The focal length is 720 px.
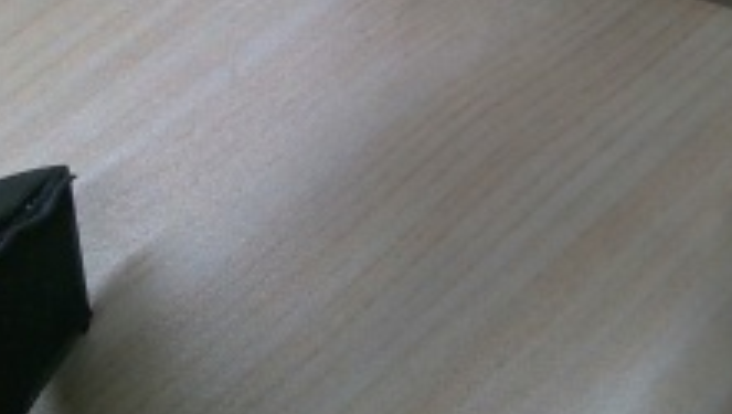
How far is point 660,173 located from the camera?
11.0 centimetres

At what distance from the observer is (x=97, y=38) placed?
0.393 ft

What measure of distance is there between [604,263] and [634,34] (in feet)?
0.135

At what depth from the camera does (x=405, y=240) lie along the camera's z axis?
0.350ft

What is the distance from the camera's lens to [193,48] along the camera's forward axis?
0.390ft

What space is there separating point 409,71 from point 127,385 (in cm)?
6.3

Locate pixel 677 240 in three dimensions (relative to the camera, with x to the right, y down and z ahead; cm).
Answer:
(4.6, 0.5, 10.6)

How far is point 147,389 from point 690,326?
2.97 inches

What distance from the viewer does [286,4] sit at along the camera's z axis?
12.2 cm

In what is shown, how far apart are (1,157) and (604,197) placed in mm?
93

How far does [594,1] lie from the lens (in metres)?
0.122

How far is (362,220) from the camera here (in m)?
0.108

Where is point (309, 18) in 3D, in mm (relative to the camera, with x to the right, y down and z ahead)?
(-10, -32, 121)

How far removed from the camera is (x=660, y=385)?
3.89 inches

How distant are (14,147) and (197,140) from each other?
2.9cm

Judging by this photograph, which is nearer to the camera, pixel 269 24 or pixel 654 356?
pixel 654 356

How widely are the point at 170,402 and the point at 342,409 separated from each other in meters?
0.023

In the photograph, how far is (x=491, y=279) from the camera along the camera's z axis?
0.104 meters

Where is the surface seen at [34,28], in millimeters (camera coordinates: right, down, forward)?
(-56, -31, 120)
